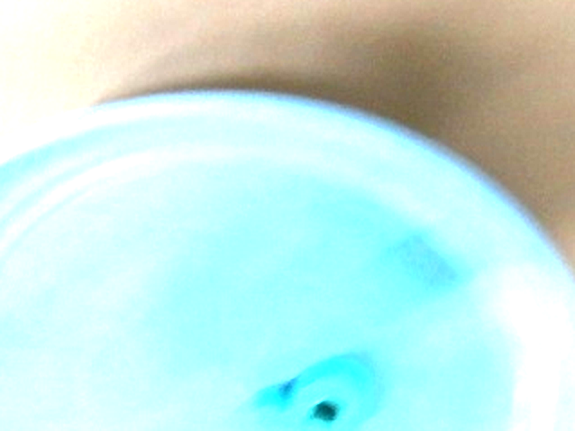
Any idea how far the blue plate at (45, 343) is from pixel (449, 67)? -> Approx. 129 mm
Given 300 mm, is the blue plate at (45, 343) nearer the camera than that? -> Yes
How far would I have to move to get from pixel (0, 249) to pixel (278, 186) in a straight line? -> Approx. 70 mm
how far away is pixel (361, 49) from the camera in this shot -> Approx. 168 mm
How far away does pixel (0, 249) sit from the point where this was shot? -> Approx. 179 mm
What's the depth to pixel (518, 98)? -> Approx. 172 mm
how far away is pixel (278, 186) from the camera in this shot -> Approx. 173 mm
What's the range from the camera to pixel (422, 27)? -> Approx. 166 mm
